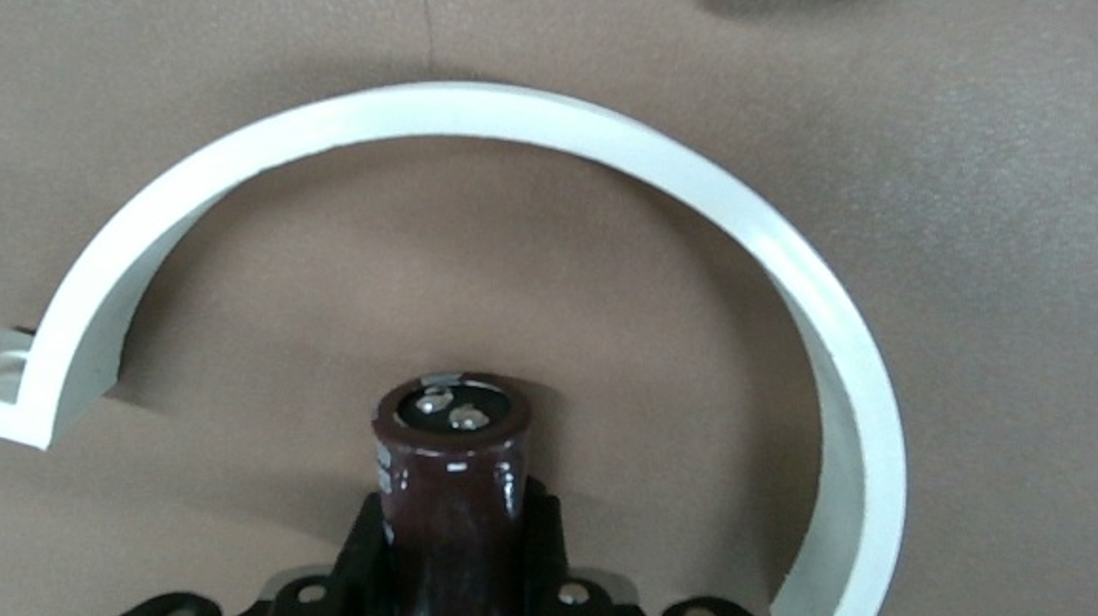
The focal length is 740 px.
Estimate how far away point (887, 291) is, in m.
0.140
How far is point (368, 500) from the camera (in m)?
0.159
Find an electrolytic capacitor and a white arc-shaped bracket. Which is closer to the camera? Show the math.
Electrolytic capacitor: pixel (453, 556), depth ≈ 13.3 cm
White arc-shaped bracket: pixel (465, 124), depth ≈ 11.1 cm
Comparison: 11.1 < 13.3
Closer to the camera: white arc-shaped bracket
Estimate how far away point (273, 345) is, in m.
0.150
